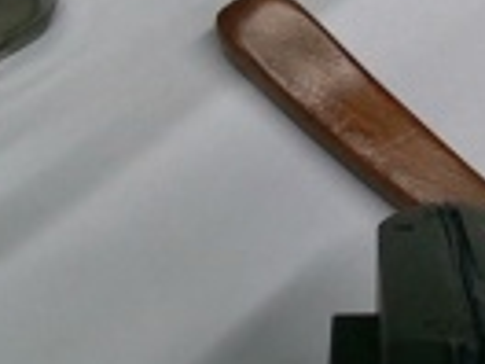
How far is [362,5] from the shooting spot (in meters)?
0.160

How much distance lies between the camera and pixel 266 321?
0.414ft

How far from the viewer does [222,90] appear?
150 mm

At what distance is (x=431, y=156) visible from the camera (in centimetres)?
13.5

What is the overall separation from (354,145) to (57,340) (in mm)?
57

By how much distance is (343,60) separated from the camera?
0.476 feet

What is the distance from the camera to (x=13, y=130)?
0.146m

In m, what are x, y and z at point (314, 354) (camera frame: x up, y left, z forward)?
(-0.027, -0.011, 0.123)

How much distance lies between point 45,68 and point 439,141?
0.072 meters

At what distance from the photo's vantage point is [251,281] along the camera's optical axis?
0.426 ft

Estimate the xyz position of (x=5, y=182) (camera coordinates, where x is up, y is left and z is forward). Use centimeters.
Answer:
(0.0, 3.8, 14.1)

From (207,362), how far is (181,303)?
1.1cm

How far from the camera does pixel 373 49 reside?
6.07 inches

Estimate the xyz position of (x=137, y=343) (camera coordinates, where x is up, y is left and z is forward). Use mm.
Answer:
(-25, 15, 125)

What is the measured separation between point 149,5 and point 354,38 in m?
0.040

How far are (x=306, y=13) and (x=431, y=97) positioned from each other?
2.8cm

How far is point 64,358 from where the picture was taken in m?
0.124
